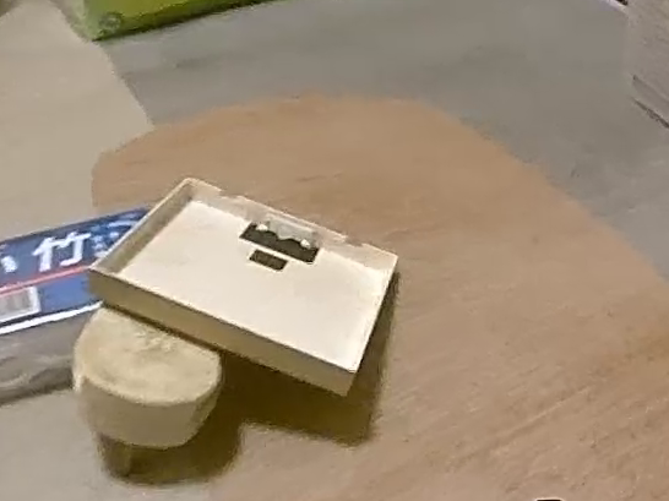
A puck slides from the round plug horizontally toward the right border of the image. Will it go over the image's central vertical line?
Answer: yes
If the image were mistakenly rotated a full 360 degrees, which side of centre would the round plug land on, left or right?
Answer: left
